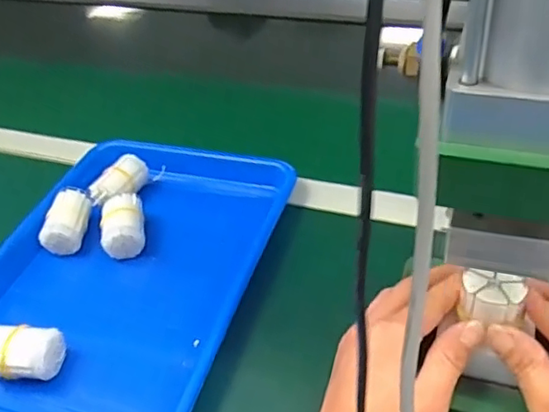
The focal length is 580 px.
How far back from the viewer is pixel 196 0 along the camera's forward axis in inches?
71.44

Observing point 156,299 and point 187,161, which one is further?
point 187,161

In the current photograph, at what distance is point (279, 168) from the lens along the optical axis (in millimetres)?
598

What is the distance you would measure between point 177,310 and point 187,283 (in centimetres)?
2.9

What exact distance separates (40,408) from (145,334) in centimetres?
9.8

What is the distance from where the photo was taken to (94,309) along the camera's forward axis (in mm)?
525

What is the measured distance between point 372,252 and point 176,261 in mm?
191

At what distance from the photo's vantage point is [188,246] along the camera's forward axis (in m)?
0.557

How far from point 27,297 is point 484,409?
1.345ft

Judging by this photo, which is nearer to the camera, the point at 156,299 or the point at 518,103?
the point at 518,103

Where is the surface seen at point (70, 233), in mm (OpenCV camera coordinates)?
(-195, 27, 553)

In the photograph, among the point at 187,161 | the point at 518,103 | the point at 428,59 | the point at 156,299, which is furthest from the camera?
the point at 187,161

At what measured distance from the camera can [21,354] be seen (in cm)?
44.6

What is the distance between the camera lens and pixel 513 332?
34.9cm

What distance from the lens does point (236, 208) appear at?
0.580 m

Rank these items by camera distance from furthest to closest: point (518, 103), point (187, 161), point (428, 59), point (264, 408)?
point (187, 161)
point (264, 408)
point (518, 103)
point (428, 59)

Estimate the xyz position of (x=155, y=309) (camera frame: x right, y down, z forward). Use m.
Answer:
(-0.106, 0.092, 0.517)

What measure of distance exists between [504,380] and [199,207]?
13.32 inches

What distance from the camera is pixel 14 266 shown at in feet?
1.812

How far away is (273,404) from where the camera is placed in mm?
463

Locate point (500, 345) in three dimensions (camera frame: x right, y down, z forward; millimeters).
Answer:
(138, 85, 352)

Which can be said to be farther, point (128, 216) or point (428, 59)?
point (128, 216)

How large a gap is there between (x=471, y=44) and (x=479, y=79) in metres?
0.018
